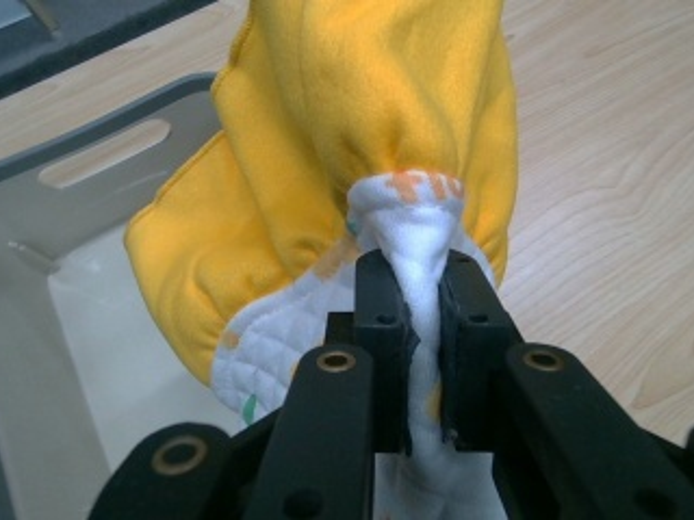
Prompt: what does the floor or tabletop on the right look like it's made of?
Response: It looks like light wood or a wood-effect laminate.

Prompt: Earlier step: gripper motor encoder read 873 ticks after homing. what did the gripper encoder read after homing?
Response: 873 ticks

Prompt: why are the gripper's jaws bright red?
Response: They aren't red, the gripper's jaws are black.

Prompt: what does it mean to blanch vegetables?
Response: Boil briefly, then chill in ice water

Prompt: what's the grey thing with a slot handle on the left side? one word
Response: Bin

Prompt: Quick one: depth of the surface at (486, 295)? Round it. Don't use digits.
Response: Eight centimetres

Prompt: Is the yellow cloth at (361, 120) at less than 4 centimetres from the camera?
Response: No

